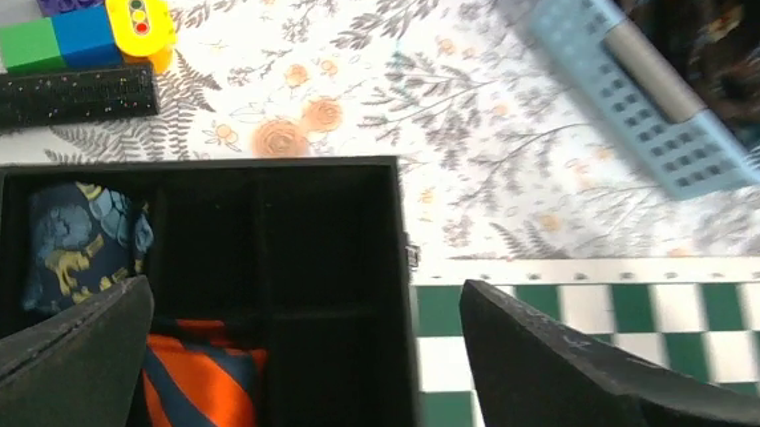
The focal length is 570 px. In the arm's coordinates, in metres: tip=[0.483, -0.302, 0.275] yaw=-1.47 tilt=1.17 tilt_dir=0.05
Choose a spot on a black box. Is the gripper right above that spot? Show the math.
Black box: pixel (328, 173)
Going straight down, the gripper lands at: (268, 348)
Error right in the image ≈ 0.036 m
Error up in the image ≈ 0.108 m
Image right, in the arm's axes = (cos(yaw), sin(yaw)) = (cos(-1.47), sin(-1.47)) = (0.101, -0.995)
Image up, in the arm's axes = (-sin(yaw), cos(yaw)) = (0.995, 0.101)
Move = error right × image right + error up × image up = 0.036 × (0.101, -0.995) + 0.108 × (0.995, 0.101) = (0.111, -0.025) m
Goal = tip + move = (0.483, -0.302) + (0.111, -0.025) = (0.594, -0.327) m
Distance to move = √(0.111² + (-0.025)²) = 0.114 m
Lined up (within 0.02 m)? 0.114 ≥ 0.02, so no
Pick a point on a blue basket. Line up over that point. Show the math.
Blue basket: pixel (661, 149)
Going straight down, the gripper lands at: (268, 348)
Error right in the image ≈ 0.294 m
Error up in the image ≈ 0.149 m
Image right, in the arm's axes = (cos(yaw), sin(yaw)) = (cos(-1.47), sin(-1.47)) = (0.101, -0.995)
Image up, in the arm's axes = (-sin(yaw), cos(yaw)) = (0.995, 0.101)
Move = error right × image right + error up × image up = 0.294 × (0.101, -0.995) + 0.149 × (0.995, 0.101) = (0.178, -0.277) m
Goal = tip + move = (0.483, -0.302) + (0.178, -0.277) = (0.661, -0.579) m
Distance to move = √(0.178² + (-0.277)²) = 0.329 m
Lined up to begin with (within 0.02 m)? 0.329 ≥ 0.02, so no
